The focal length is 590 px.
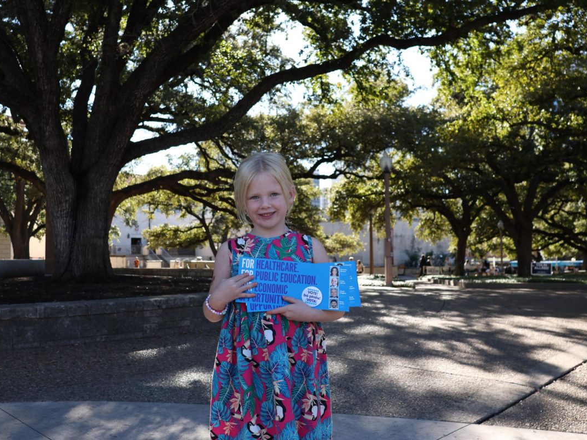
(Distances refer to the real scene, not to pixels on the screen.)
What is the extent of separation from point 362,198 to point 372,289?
10.9 meters

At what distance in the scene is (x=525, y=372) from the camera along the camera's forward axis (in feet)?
19.6

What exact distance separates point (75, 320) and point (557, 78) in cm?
1442

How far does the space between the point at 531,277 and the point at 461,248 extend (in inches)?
315

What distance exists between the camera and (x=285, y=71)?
11742 millimetres

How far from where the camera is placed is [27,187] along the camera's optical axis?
2812 centimetres

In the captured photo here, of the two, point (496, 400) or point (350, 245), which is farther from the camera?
point (350, 245)

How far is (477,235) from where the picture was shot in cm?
4275

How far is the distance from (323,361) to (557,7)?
1030 centimetres

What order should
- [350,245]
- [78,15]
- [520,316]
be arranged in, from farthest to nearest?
1. [350,245]
2. [78,15]
3. [520,316]

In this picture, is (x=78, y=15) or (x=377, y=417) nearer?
(x=377, y=417)

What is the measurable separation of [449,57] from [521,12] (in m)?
3.54

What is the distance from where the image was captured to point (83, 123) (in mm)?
12254

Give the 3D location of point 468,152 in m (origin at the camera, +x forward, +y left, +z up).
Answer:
(21.01, -6.21, 2.40)

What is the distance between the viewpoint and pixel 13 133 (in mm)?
17391

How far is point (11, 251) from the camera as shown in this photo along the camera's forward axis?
160ft

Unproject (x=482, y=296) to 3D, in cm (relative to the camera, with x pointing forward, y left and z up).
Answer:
(1457, -463, -187)

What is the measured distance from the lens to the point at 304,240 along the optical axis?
2756 mm

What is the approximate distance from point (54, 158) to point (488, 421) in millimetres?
8748

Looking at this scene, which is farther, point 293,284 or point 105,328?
point 105,328

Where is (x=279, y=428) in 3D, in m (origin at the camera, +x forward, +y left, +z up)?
(2.47, 0.06, -0.88)

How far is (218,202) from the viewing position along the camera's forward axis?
31588 millimetres

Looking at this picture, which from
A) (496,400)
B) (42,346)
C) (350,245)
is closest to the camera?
(496,400)
